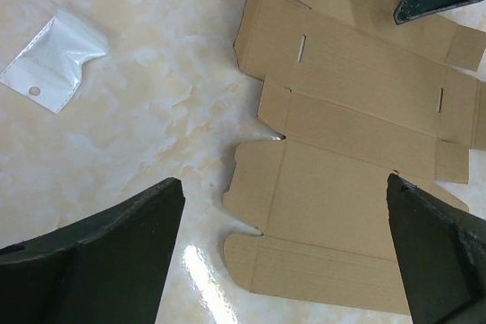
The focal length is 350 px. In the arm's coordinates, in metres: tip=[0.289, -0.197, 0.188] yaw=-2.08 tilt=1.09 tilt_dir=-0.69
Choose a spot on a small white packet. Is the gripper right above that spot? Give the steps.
Small white packet: at (46, 72)
Spot straight below the gripper: (222, 198)
Offset right in the image ≈ -0.145 m
Offset up in the image ≈ 0.097 m
Image right, in the arm's axes = (cos(yaw), sin(yaw)) = (cos(-2.08), sin(-2.08)) = (-0.487, -0.873)
Image up, in the arm's axes = (-sin(yaw), cos(yaw)) = (0.873, -0.487)
Move = offset right · image right + offset up · image up = -0.145 · (-0.487, -0.873) + 0.097 · (0.873, -0.487) = (0.155, 0.079) m
New position = tip + move = (0.289, -0.197) + (0.155, 0.079) = (0.444, -0.118) m
Length of the move = √(0.155² + 0.079²) = 0.174 m
Lined up (within 0.02 m)? 0.174 ≥ 0.02, so no
